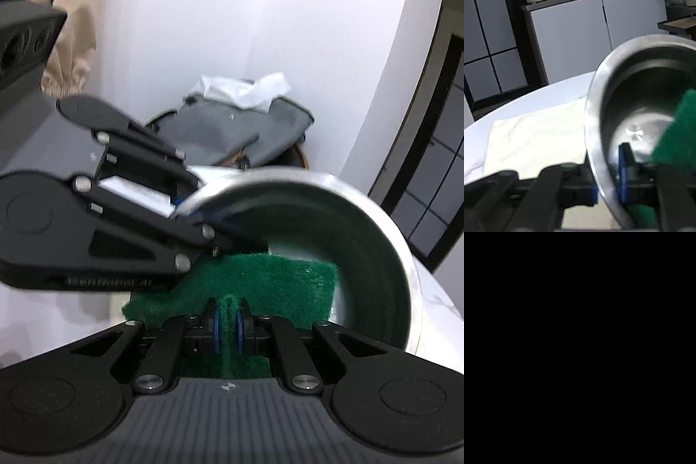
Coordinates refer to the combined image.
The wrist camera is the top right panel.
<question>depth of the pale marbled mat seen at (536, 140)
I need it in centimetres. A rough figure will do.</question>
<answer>32 centimetres</answer>
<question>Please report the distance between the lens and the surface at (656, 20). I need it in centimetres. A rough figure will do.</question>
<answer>188 centimetres</answer>
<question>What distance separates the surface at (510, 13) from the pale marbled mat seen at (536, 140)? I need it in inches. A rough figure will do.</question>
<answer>79 inches</answer>
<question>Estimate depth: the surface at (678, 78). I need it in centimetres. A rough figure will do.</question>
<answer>18 centimetres</answer>
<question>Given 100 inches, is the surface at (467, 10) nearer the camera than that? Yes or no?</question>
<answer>yes</answer>
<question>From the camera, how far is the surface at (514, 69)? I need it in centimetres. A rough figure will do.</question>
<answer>229 centimetres</answer>
